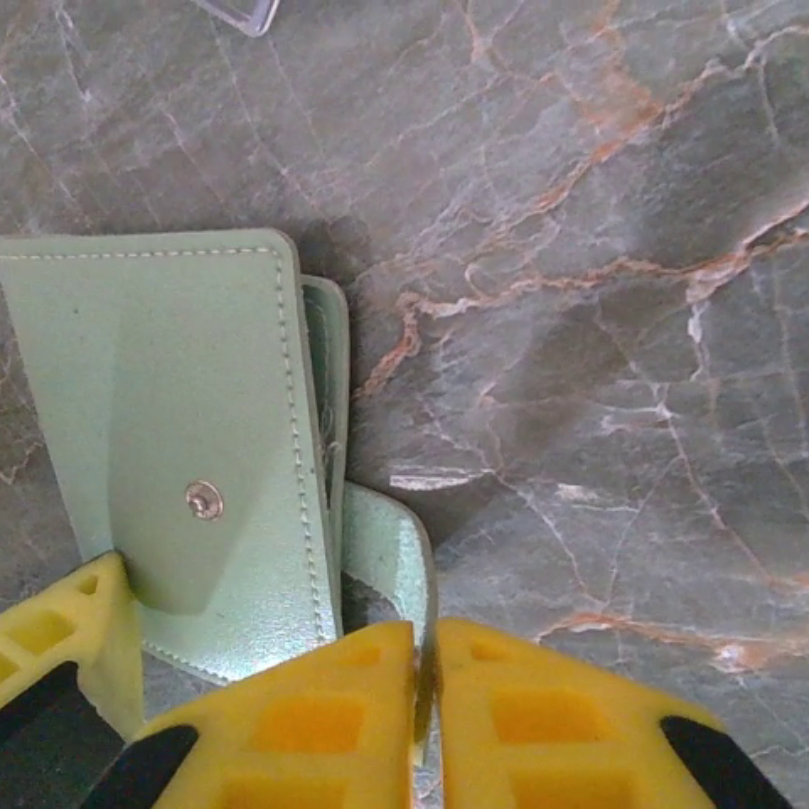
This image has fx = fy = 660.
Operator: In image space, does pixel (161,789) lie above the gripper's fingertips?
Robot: no
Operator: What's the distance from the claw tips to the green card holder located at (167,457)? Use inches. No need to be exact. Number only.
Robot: 3
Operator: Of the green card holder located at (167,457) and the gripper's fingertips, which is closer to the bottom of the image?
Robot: the gripper's fingertips
